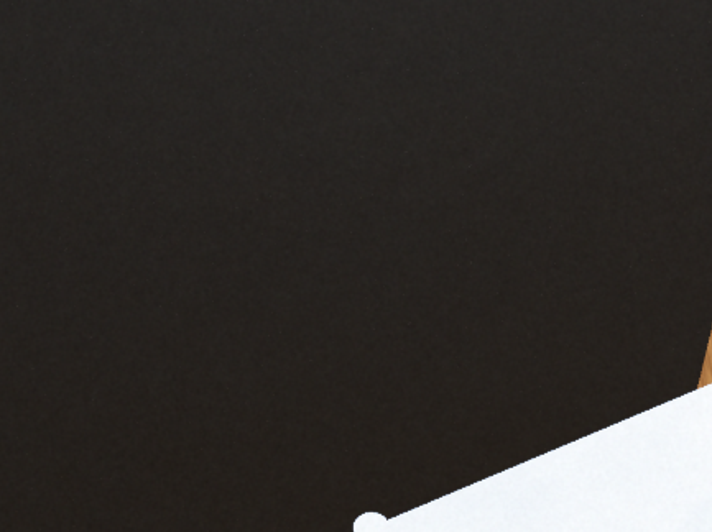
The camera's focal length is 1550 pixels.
At what distance from the camera does pixel 385,233 appear?
It's 4.2ft away.

which one closer to camera, pixel 577,424 or pixel 518,45?
Pixel 518,45, by the look of it.

I want the one farther from the camera, pixel 599,92 or pixel 476,375.
Probably pixel 476,375.

Is pixel 158,32 less than 1.5ft from the camera? (Y/N)
N

